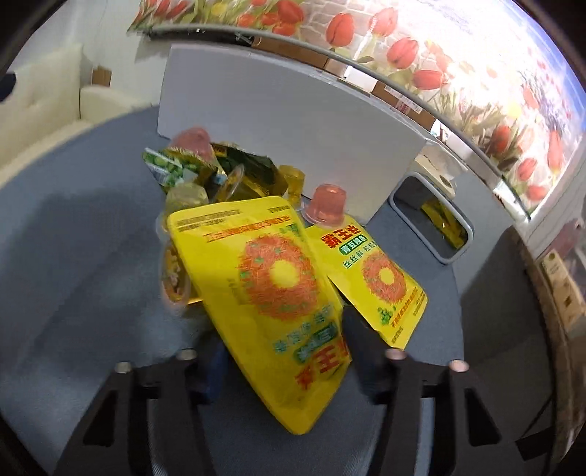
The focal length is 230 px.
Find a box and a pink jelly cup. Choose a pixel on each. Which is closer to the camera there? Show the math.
Box: at (286, 110), depth: about 18.1 cm
Pink jelly cup: at (326, 205), depth: about 20.5 cm
Depths: 18.1 < 20.5
Closer: box
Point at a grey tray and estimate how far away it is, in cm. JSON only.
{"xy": [432, 223], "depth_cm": 34.0}
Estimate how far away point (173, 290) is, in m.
0.11
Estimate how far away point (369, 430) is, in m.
0.10
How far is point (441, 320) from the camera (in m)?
0.19
